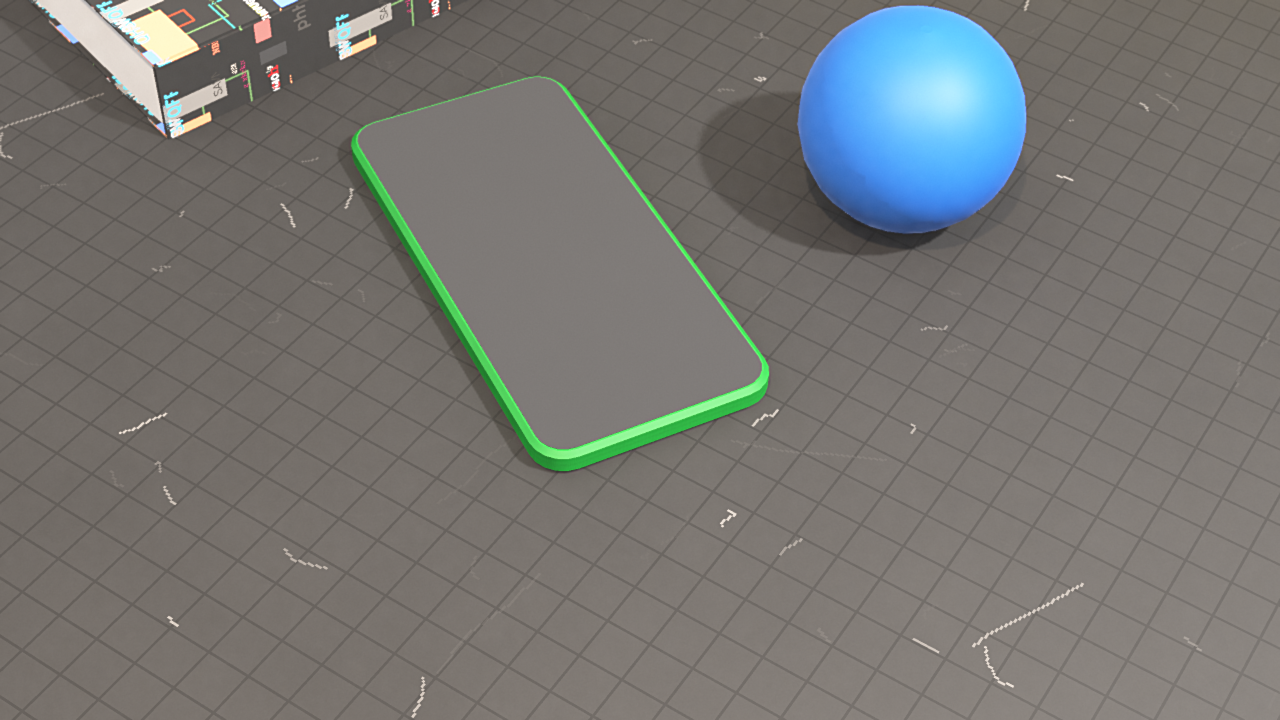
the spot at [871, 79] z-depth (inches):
21.9
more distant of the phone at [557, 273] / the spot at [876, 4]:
spot at [876, 4]
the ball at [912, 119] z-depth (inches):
21.7
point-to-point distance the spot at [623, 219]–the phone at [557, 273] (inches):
1.2
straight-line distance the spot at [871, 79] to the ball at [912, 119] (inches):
0.7
